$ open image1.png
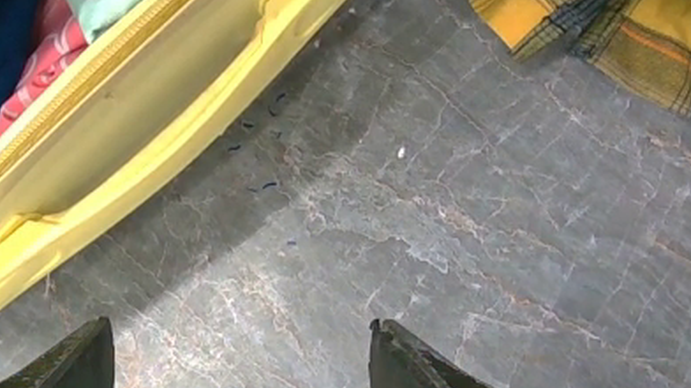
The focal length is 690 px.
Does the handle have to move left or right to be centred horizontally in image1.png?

right

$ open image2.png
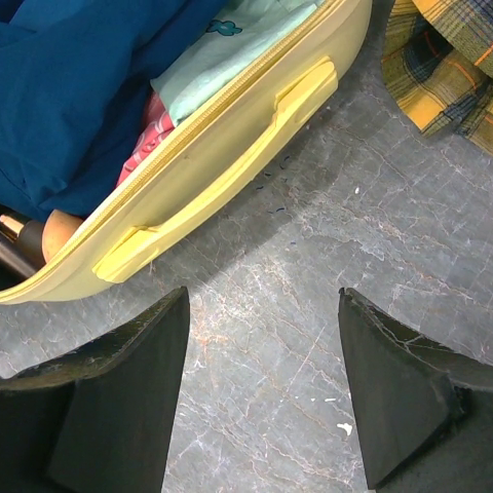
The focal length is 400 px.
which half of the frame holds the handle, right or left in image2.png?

left

